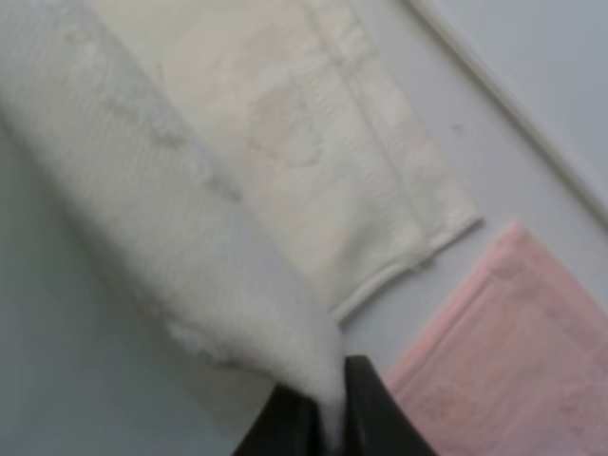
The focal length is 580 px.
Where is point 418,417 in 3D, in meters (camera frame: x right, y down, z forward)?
(0.047, 0.079, 0.244)

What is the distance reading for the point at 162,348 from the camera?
219mm

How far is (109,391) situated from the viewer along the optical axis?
21.5cm

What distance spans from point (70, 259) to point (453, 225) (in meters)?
0.153

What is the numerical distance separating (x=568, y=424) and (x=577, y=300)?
5.5cm

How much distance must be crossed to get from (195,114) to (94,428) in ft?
0.402

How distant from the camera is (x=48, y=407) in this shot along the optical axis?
0.687 ft

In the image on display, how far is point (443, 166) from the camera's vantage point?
24.8 centimetres

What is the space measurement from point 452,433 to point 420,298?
0.190 ft

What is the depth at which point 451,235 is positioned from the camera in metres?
0.247

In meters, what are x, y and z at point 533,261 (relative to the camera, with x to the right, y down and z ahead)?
(0.100, 0.014, 0.258)

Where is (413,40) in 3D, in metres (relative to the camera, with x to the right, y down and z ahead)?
(0.046, -0.082, 0.252)

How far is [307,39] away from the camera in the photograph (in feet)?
0.777

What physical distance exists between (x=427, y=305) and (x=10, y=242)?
0.165 meters

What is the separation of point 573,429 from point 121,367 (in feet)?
0.641

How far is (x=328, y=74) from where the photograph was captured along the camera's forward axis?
0.238 metres

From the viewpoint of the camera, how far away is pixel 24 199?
21.0 cm

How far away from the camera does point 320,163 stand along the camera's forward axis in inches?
9.22
